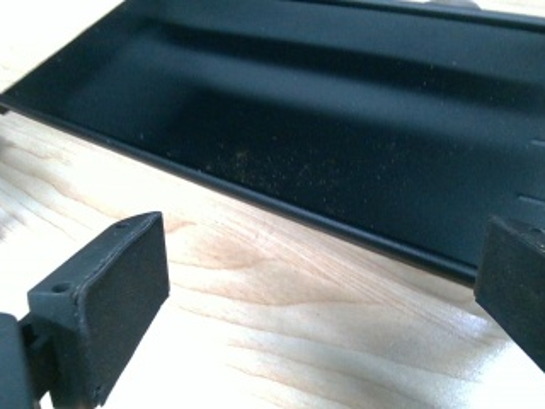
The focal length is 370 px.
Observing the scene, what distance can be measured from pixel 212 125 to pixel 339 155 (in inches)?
3.24

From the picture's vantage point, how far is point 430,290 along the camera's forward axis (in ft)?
0.50

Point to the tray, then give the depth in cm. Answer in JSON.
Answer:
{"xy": [302, 217], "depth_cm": 17.9}

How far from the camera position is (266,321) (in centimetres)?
15.8

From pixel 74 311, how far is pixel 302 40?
0.838ft

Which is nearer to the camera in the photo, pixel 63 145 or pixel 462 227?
pixel 462 227

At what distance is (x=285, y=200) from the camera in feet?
0.61

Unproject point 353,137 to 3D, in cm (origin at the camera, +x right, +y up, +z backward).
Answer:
(4.5, 3.7, -20.4)

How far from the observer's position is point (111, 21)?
33.7cm

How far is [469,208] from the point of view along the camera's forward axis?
16.5 cm

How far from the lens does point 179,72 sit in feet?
0.88

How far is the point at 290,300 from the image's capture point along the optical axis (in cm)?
16.2

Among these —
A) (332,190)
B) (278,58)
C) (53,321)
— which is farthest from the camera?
(278,58)

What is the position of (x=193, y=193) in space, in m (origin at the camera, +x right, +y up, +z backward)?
(-0.043, 0.006, -0.206)

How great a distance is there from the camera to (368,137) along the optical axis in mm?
202

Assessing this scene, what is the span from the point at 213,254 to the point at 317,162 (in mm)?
72

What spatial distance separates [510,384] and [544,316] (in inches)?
3.04

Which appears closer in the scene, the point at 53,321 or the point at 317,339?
the point at 53,321
